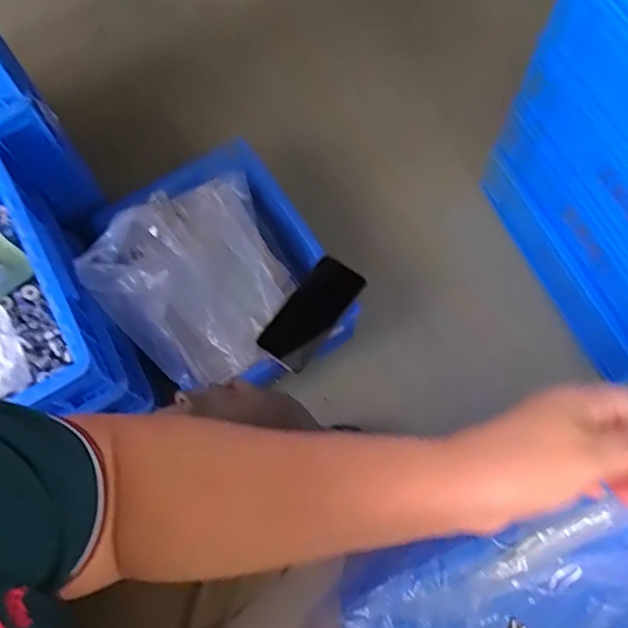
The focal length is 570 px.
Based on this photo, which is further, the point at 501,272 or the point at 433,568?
the point at 501,272

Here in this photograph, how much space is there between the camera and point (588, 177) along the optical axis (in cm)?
69.8

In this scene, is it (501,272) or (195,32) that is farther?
(195,32)

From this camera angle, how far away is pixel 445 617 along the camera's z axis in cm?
55.8

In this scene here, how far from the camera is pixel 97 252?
0.638 m

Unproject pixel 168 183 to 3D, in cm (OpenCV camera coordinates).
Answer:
(-21.5, -19.2, 84.0)

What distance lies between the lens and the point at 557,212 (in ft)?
2.561

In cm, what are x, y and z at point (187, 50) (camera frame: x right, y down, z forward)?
(-27.4, -56.9, 123.0)

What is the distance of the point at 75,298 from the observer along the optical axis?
2.051 feet

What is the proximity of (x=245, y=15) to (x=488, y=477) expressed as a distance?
49.89 inches

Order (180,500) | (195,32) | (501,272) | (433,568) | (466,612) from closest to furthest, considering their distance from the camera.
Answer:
(180,500) → (433,568) → (466,612) → (501,272) → (195,32)

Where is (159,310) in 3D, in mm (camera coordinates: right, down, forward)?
(-185, -4, 681)

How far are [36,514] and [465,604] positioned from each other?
453mm

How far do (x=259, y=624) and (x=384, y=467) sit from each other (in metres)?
0.568

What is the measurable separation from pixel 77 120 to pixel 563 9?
0.943m

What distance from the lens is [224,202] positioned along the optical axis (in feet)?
2.706

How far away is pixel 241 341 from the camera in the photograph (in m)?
0.759

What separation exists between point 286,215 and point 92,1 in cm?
58.3

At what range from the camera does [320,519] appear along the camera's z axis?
0.304m

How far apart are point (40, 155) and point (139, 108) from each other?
0.555 meters

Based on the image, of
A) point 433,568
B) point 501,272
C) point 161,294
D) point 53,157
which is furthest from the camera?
point 501,272

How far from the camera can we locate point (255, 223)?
0.819 metres

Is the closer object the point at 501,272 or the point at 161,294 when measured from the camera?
the point at 161,294
